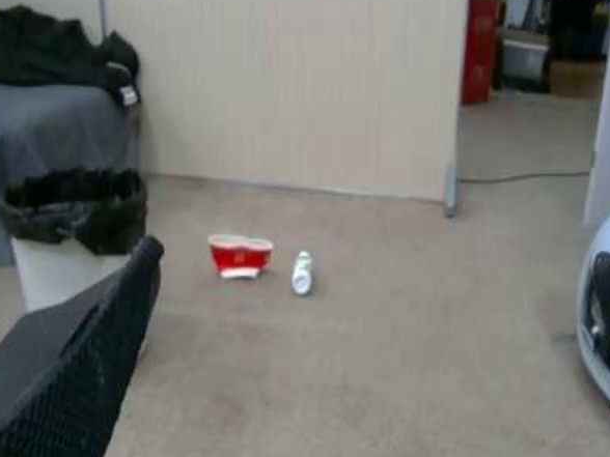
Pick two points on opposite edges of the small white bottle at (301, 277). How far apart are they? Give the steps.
True size ~ 10.5 cm
Edges: (301, 251), (301, 295)
Apparent size = 295 - 251 = 44 px
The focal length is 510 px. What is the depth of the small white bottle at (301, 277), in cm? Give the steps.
Depth = focal length * true size / apparent size = 510 * 10.5 / 44 = 121.7 cm
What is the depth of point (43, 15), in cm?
186.0
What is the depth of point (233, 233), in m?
1.54
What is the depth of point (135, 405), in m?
0.89
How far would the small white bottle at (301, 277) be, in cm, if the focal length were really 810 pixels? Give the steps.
Depth = focal length * true size / apparent size = 810 * 10.5 / 44 = 193.3 cm
